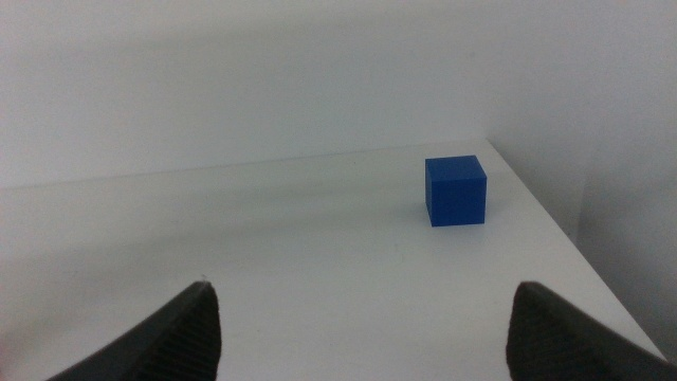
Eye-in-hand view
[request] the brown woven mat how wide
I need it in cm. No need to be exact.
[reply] I'd need a view that shows the brown woven mat, and this one doesn't.
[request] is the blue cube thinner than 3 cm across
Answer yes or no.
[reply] no
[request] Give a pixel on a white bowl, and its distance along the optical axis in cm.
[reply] I can't spot any white bowl.
